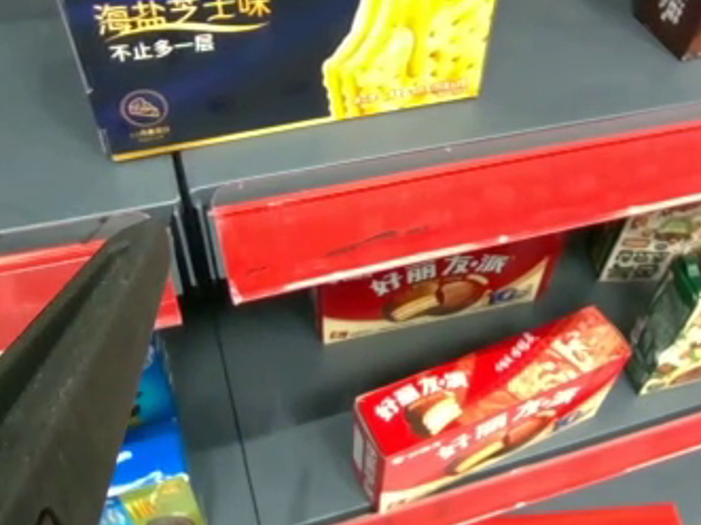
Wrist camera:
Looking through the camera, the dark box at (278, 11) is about 10.4 inches away.
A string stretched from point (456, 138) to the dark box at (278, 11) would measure 3.7 inches.
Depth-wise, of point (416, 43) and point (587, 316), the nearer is point (416, 43).
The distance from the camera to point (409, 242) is 12.6 inches.
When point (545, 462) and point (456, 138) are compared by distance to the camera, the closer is point (456, 138).
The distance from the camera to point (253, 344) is 28.4 inches.
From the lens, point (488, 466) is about 25.3 inches away.
